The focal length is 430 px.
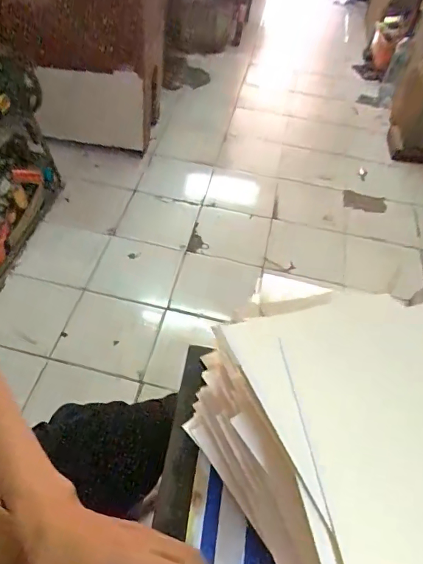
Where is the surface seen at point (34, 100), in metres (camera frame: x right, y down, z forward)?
(-0.705, -0.706, 1.715)

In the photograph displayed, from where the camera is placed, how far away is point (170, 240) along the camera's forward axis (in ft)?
5.795

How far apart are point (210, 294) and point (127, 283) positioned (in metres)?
0.353

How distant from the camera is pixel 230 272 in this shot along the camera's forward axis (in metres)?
1.737

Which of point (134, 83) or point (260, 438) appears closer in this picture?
point (260, 438)

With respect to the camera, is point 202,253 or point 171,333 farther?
point 202,253

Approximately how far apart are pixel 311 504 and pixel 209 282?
59.35 inches

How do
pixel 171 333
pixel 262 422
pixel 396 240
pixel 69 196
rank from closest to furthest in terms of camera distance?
pixel 262 422 → pixel 171 333 → pixel 69 196 → pixel 396 240

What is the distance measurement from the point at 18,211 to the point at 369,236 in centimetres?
163.1

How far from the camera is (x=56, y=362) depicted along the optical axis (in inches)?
51.25

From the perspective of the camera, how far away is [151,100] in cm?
165.7

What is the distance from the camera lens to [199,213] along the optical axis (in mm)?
1985

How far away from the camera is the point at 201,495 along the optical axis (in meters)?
0.355

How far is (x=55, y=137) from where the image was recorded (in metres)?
2.035

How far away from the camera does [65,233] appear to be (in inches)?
68.45

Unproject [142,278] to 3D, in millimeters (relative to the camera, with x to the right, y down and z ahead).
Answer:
(-282, -7, 1692)

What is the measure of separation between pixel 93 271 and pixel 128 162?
2.193ft

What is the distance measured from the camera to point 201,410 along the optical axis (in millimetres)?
375

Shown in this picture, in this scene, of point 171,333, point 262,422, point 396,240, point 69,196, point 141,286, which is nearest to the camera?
point 262,422

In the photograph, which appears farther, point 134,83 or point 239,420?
point 134,83

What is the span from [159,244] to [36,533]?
1504mm

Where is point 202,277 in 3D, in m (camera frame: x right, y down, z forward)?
(-0.042, -0.012, 1.769)

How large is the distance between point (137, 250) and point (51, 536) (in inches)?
58.34
